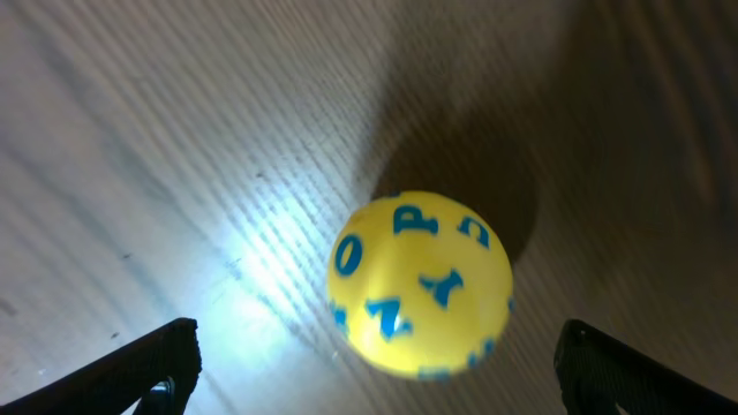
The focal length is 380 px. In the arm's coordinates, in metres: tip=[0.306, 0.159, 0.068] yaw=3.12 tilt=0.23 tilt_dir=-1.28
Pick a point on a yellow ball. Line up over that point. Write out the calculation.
Yellow ball: at (421, 272)
Going straight down, the gripper lands at: (374, 308)
Offset right in the image ~ 0.014 m
Offset up in the image ~ 0.011 m
Image right, in the arm's axes = (cos(yaw), sin(yaw)) = (cos(3.12), sin(3.12)) = (-1.000, 0.022)
Image up, in the arm's axes = (-sin(yaw), cos(yaw)) = (-0.022, -1.000)
Move = offset right * image right + offset up * image up = 0.014 * (-1.000, 0.022) + 0.011 * (-0.022, -1.000) = (-0.014, -0.011) m
Target = tip + move = (0.306, 0.159) + (-0.014, -0.011) = (0.292, 0.148) m
Distance to move = sqrt((-0.014)**2 + (-0.011)**2) = 0.018 m
Lined up before the move (within 0.02 m)? 0.018 < 0.02, so yes
